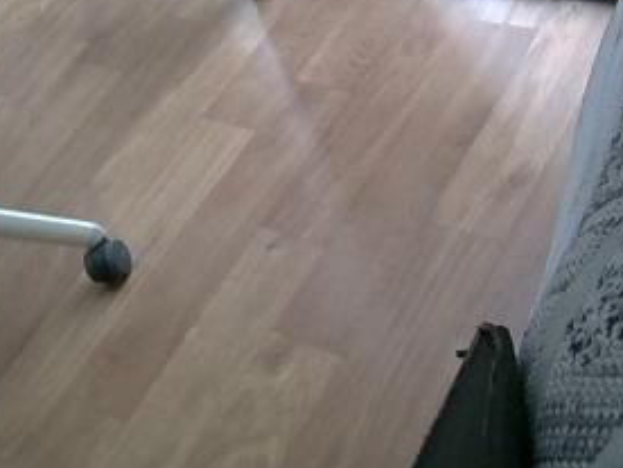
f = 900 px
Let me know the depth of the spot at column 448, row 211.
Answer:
105.0 cm.
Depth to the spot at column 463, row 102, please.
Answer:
114.4 cm.
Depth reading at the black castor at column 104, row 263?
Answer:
120.0 cm.
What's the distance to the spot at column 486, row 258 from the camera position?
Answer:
98.7 cm.
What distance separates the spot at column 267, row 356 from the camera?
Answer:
104.6 cm.
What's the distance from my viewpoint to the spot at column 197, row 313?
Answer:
112.8 cm.
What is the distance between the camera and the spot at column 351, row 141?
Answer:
118.9 cm.
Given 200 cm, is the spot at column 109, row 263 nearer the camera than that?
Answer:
Yes.
